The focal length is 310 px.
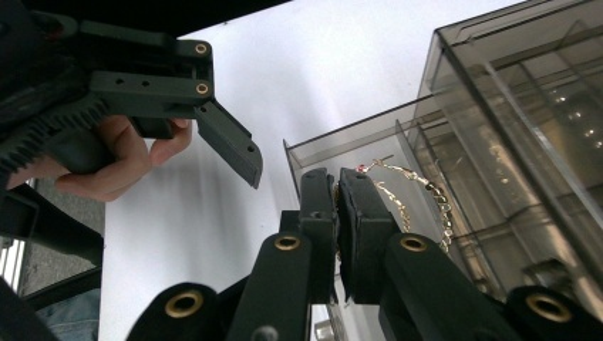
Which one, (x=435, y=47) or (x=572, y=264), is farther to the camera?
(x=435, y=47)

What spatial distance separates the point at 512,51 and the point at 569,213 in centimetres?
9.4

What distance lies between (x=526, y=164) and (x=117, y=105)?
0.165 metres

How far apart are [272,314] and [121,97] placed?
12.4 cm

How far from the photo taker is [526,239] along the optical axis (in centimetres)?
11.5

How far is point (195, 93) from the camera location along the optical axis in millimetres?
137

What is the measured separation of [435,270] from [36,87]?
0.502ft

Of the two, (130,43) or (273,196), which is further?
(273,196)

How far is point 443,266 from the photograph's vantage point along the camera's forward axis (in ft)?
0.202

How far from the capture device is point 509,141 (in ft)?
0.361

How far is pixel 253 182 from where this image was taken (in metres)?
0.147

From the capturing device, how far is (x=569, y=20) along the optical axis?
14.3 cm

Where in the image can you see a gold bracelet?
(413,195)

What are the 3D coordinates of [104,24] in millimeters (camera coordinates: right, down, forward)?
(-87, -65, 136)

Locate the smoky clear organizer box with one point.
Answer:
(498, 128)

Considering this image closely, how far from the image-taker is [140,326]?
5.1 cm

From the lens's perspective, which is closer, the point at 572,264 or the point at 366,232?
the point at 366,232

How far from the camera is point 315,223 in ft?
0.241

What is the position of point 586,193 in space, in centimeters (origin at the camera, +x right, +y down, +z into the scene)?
(9.0, 0.7, 9.6)
